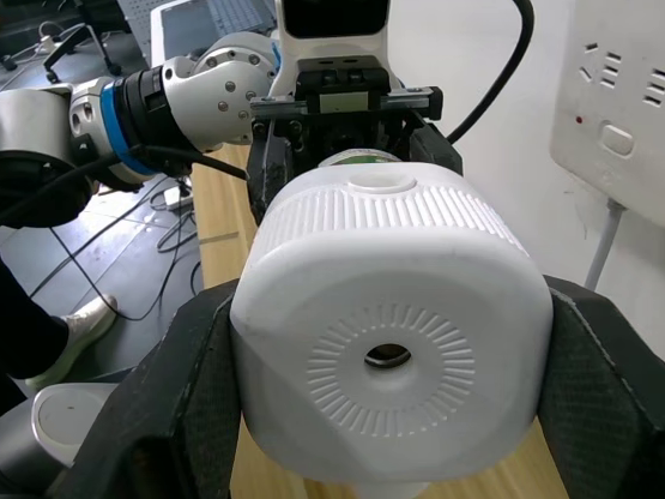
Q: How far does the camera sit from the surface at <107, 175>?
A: 28.8 cm.
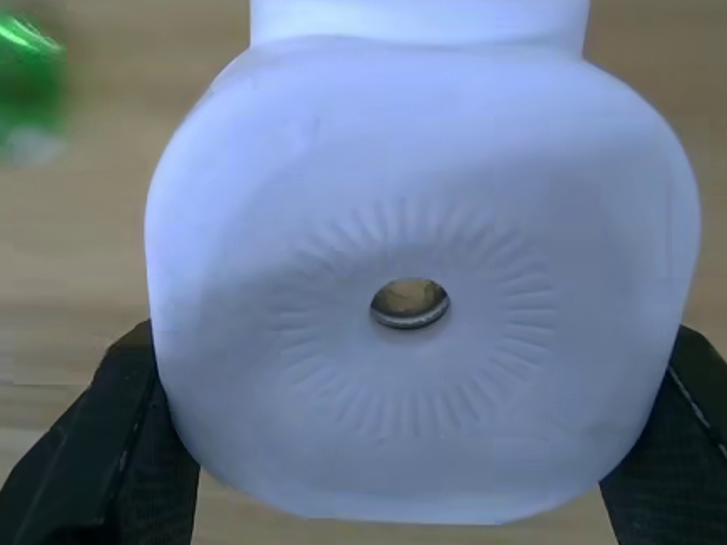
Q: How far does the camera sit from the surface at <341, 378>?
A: 7.4 cm.
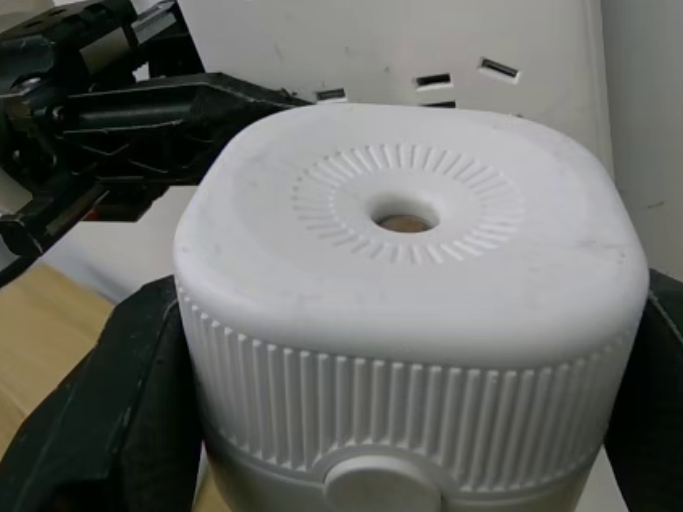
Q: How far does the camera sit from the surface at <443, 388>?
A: 6.4 cm.
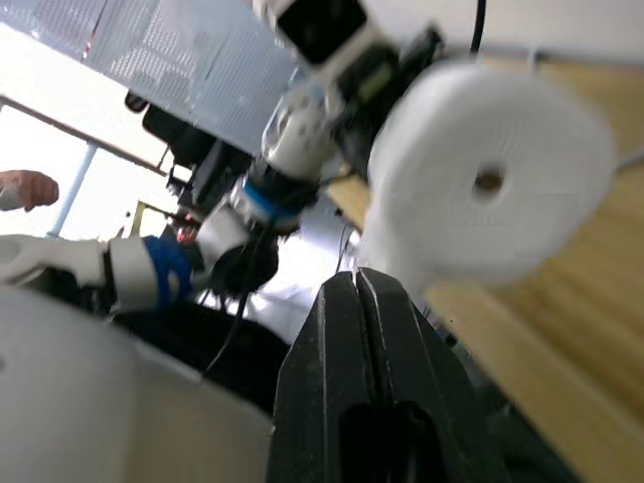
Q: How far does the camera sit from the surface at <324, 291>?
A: 8.0 cm.
